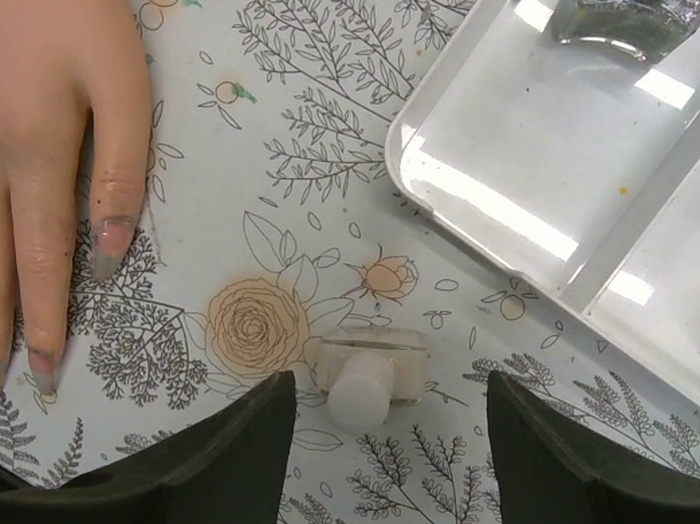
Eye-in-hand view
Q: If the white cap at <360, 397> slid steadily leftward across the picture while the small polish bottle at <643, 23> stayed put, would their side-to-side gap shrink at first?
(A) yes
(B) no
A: B
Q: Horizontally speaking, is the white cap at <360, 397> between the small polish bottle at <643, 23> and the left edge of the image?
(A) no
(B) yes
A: B
